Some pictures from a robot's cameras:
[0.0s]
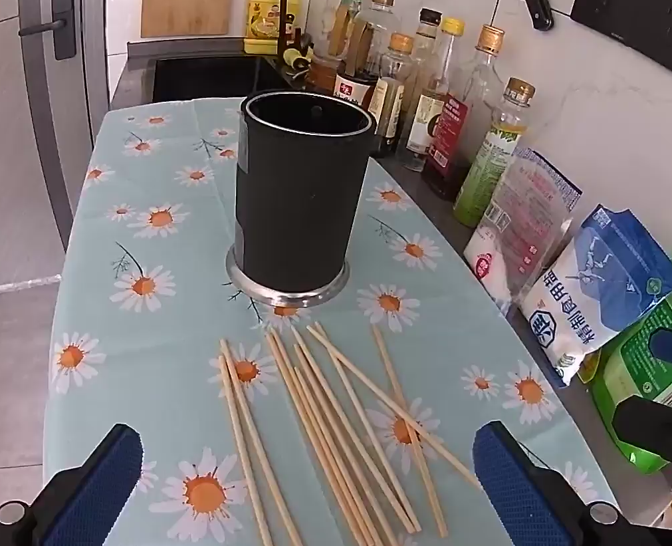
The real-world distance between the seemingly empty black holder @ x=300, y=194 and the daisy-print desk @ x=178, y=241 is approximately 18 centimeters.
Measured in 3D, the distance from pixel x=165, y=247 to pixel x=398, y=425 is 28 centimeters.
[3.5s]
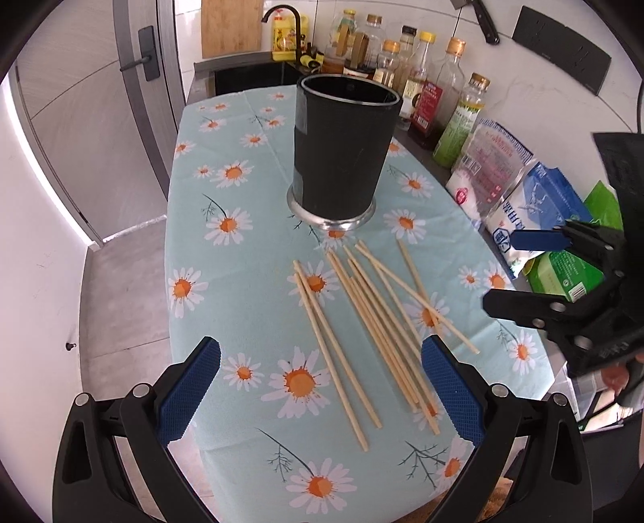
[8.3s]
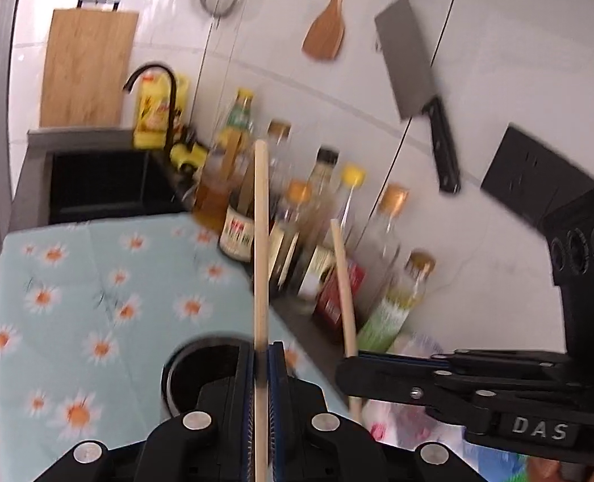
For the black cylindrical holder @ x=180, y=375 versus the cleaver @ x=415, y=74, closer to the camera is the black cylindrical holder.
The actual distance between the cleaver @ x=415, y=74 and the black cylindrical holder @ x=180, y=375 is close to 45 centimeters.
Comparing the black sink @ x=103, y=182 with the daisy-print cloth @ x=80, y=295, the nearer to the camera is the daisy-print cloth.
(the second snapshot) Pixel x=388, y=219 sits 32 centimeters from the camera.
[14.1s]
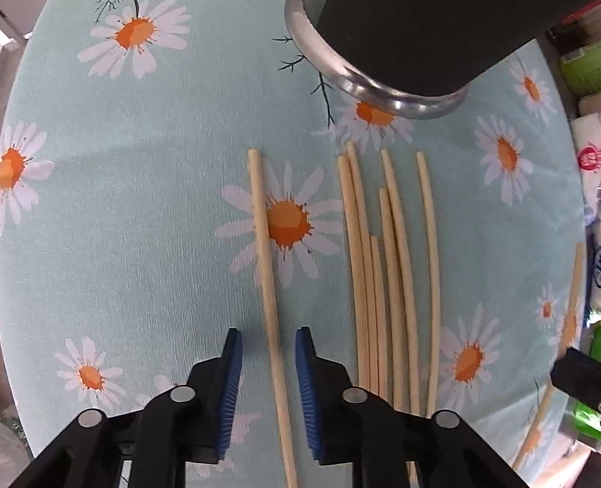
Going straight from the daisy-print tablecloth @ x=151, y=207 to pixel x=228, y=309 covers 6 centimeters.
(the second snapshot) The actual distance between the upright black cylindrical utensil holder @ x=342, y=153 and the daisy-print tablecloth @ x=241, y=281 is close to 17 centimeters.
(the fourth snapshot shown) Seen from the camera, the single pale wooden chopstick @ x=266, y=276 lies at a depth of 13 centimeters.
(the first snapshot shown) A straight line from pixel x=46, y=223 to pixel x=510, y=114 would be 149 centimeters long.
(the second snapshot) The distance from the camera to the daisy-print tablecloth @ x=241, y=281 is 26 centimeters.
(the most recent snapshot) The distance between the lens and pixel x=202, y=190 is 12 centimeters.
